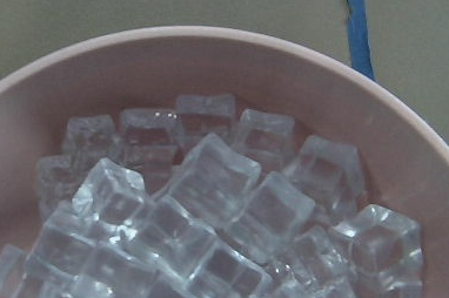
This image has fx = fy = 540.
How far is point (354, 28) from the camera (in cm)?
26.2
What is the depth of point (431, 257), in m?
0.188
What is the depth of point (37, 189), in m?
0.218
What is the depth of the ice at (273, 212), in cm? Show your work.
True size: about 3.0 cm
Endpoints: (242, 251), (294, 188)
Apparent size = sqrt((294 - 242)^2 + (251 - 188)^2) = 82 px
Depth = focal length * true size / apparent size = 540 * 3.0 / 82 = 19.8 cm
